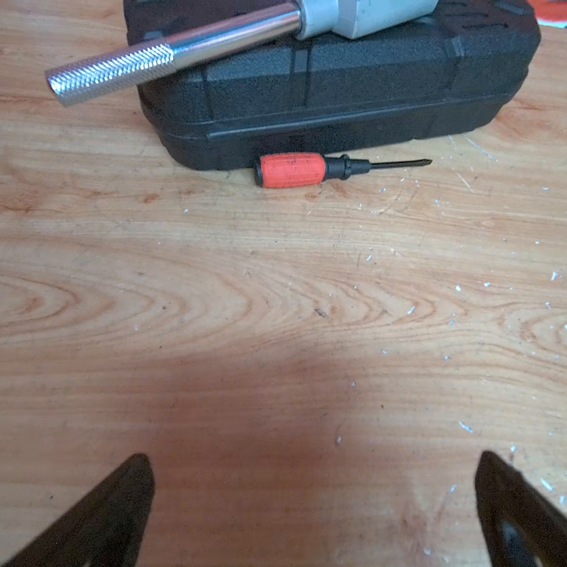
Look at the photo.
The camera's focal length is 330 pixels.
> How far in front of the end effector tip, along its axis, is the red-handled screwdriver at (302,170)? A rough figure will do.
The red-handled screwdriver at (302,170) is 14 cm ahead.
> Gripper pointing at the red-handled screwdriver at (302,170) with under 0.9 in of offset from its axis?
no
